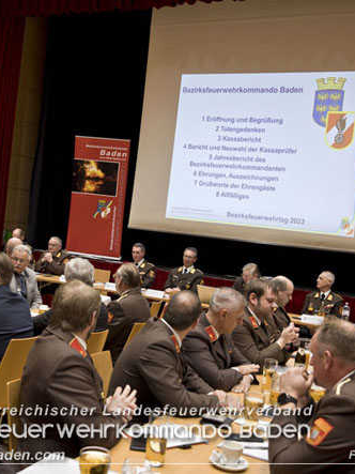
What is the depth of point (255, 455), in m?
2.180
